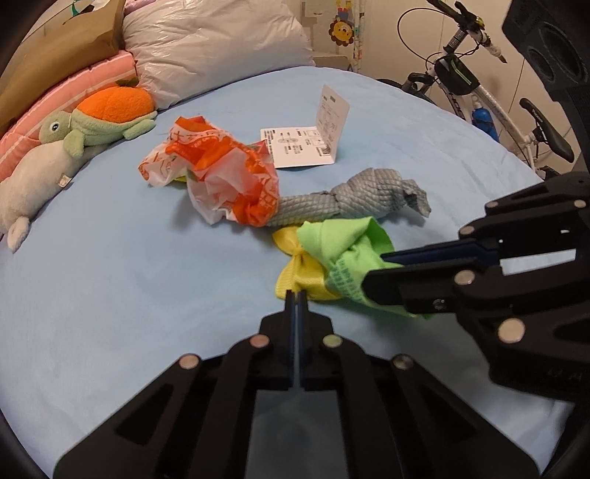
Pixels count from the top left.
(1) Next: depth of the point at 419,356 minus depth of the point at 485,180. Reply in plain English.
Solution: I'd say -4.0 inches.
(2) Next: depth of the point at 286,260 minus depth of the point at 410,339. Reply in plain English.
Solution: I'd say 1.3 inches.
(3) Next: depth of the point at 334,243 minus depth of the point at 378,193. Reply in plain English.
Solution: I'd say -1.7 inches.
